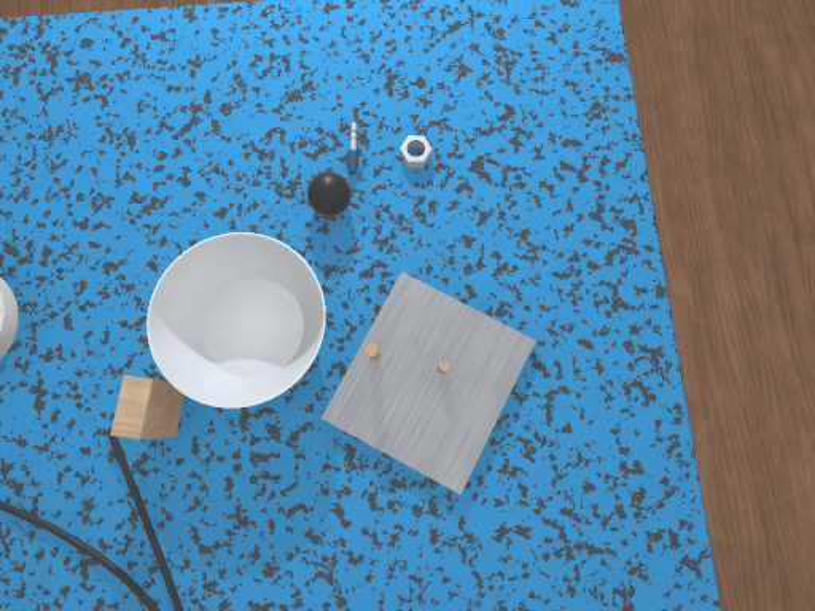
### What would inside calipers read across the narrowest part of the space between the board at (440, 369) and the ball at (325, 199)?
75 millimetres

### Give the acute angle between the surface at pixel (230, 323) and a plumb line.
90 deg

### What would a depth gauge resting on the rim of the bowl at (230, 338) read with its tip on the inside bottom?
50 millimetres

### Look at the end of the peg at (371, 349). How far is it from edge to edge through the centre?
10 millimetres

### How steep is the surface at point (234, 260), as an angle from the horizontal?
59 deg

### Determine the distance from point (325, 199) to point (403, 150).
91 millimetres

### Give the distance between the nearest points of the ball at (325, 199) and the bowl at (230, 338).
52 millimetres

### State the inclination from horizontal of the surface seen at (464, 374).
0 deg

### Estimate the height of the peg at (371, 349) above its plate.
40 millimetres

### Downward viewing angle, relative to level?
79 deg

